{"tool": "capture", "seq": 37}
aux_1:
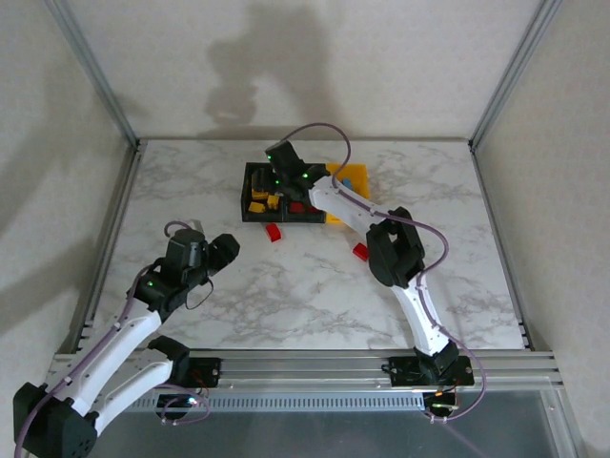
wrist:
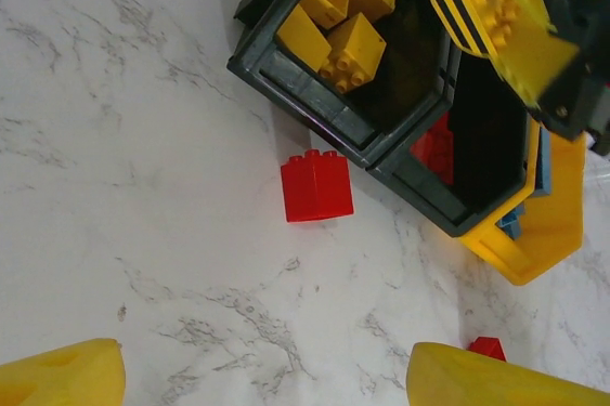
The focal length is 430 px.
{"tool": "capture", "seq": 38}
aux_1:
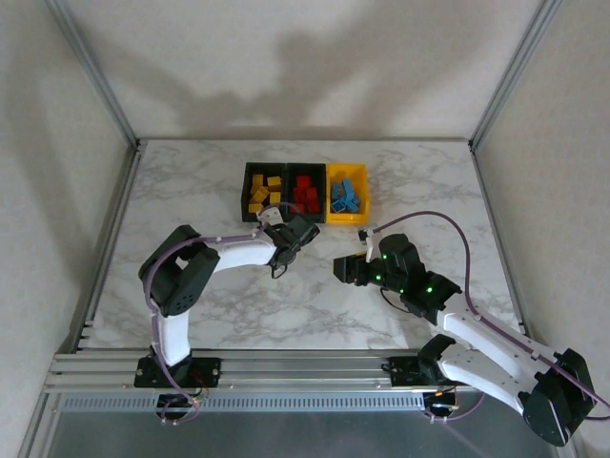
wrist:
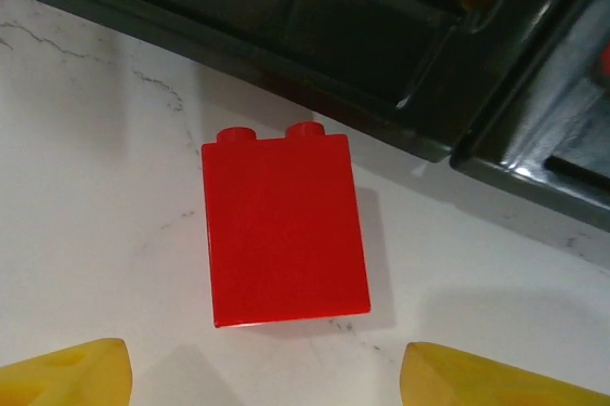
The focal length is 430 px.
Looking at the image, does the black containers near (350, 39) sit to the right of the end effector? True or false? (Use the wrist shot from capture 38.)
True.
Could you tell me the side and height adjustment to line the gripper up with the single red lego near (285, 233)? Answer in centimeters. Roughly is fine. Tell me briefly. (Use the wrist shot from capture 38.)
You'd go 0 cm right and 3 cm up.
